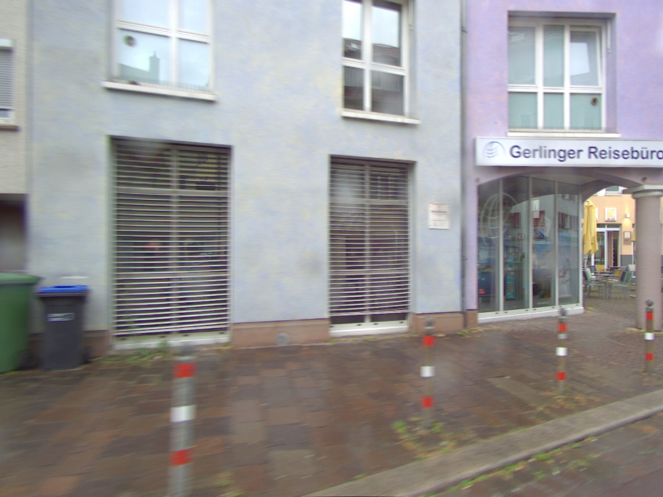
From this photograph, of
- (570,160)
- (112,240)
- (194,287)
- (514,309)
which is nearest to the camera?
(112,240)

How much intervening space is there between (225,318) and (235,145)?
2414 mm

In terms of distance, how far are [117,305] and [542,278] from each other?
390 inches

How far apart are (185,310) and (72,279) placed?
56.1 inches

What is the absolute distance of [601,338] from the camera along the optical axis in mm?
6552

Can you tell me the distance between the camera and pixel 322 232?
635cm

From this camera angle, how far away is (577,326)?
24.3ft

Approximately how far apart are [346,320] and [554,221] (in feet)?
18.6

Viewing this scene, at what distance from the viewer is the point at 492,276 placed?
833 centimetres

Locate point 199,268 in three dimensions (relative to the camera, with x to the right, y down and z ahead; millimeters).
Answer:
(-1905, 282, 6045)

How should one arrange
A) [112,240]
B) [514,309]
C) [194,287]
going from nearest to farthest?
[112,240]
[194,287]
[514,309]

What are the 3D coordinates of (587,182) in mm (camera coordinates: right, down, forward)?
(5931, -1457, 9076)

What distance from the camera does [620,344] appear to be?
6011 mm

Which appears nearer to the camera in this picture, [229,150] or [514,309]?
[229,150]

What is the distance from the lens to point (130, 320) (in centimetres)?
578

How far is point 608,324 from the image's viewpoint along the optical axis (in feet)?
24.7

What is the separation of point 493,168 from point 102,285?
6.49 meters

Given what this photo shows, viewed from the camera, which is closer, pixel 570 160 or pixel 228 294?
pixel 228 294

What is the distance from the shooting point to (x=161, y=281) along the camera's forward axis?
235 inches

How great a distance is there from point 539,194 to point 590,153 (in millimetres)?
3961

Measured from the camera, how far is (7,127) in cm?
735

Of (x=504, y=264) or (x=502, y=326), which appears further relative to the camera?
(x=504, y=264)

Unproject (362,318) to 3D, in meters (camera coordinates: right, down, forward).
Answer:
(0.53, 1.13, 6.83)
